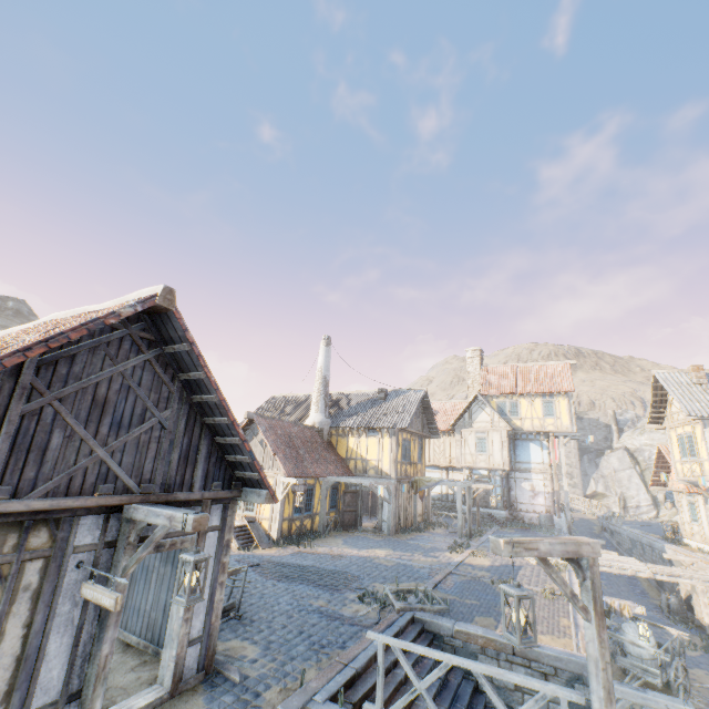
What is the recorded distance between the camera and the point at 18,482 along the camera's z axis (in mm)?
4082

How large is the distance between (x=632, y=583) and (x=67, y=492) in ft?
106

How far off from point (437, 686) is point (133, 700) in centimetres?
594

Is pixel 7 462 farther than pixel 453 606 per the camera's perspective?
No

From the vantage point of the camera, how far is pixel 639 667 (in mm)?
12516

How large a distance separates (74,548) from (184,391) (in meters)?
2.50

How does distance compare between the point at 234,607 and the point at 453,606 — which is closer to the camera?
the point at 234,607

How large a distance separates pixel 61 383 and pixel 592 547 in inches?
282

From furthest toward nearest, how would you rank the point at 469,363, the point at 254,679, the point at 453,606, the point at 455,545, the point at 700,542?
the point at 469,363
the point at 700,542
the point at 455,545
the point at 453,606
the point at 254,679

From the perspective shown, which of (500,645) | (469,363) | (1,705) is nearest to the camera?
(1,705)

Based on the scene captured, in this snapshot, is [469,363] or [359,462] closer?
[359,462]

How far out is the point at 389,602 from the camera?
33.4ft

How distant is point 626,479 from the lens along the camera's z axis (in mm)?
52000

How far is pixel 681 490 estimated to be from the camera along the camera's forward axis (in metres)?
23.1

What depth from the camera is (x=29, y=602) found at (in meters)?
4.28

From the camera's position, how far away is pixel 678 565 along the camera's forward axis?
20.5 metres

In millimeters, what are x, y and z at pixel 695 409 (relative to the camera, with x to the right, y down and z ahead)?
(17192, 2767, 17891)

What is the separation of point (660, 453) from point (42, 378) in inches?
1275

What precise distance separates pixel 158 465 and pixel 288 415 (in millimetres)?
20926

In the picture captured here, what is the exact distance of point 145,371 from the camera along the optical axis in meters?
5.49

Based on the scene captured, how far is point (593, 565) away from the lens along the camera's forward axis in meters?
4.60

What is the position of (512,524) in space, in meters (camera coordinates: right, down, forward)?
(11.56, 12.45, 25.95)

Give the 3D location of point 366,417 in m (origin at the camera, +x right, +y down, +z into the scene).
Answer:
(0.75, 4.05, 22.92)
